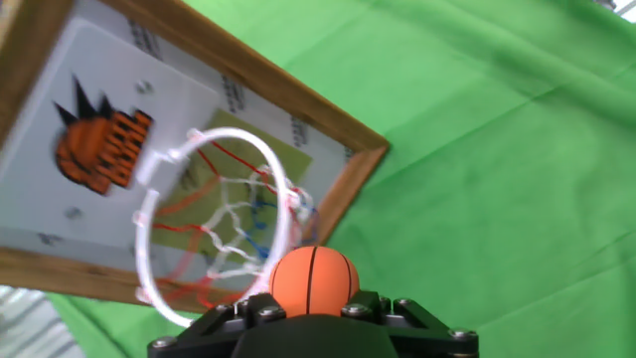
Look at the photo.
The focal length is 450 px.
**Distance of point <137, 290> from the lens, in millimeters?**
roughly 411 mm

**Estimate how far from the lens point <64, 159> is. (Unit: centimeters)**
roughly 33.4 cm

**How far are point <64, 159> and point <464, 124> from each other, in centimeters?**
roughly 37.6 cm

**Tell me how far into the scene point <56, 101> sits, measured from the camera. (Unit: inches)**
roughly 12.3 in

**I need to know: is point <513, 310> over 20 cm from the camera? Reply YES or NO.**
YES

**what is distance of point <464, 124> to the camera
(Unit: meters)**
roughly 0.481 m

